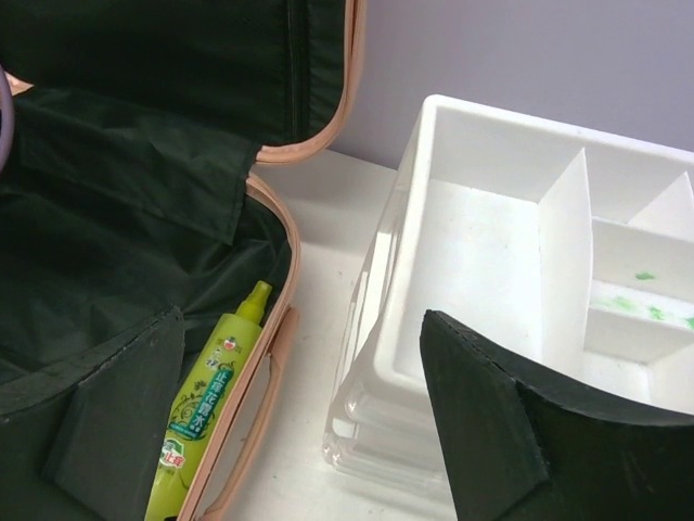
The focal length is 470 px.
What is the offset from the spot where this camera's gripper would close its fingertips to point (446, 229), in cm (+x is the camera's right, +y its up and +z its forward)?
(7.8, 3.8, 16.2)

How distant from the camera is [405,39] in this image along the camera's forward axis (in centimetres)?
47.4

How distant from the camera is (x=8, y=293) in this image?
43.0cm

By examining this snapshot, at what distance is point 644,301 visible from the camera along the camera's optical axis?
0.307 metres

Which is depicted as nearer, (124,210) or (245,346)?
(245,346)

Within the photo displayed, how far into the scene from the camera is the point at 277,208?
0.420 m

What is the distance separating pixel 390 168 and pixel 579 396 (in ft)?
1.812

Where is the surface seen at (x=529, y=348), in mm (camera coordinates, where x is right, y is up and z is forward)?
(104, -51, 277)

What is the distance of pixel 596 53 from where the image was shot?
438mm

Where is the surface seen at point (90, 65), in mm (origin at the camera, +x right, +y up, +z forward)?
(-239, 182, 418)

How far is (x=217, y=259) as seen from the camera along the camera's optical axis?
46.5cm

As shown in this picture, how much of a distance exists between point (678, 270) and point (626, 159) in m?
0.073

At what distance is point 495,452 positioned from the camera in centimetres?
9.4

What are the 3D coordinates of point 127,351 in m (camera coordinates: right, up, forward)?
(-0.048, -0.020, 0.100)

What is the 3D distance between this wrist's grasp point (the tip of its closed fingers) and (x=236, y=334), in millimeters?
262

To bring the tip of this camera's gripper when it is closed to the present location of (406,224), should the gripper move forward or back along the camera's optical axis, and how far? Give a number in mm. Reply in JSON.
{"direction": "forward", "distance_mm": 96}

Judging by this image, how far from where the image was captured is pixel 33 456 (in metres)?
0.064

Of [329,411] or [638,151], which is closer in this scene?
[638,151]

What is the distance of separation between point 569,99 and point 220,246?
1.239ft

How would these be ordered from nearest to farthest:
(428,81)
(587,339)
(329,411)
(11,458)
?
(11,458) < (587,339) < (329,411) < (428,81)

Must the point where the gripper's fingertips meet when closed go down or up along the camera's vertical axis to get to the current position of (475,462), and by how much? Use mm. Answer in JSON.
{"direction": "down", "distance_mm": 26}

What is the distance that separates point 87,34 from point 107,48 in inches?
0.79

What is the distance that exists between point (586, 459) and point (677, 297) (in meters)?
0.303

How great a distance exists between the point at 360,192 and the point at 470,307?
321mm

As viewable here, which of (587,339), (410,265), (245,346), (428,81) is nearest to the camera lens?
(410,265)

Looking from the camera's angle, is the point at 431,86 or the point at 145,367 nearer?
the point at 145,367

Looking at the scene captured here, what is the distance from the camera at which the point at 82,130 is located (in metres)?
0.434
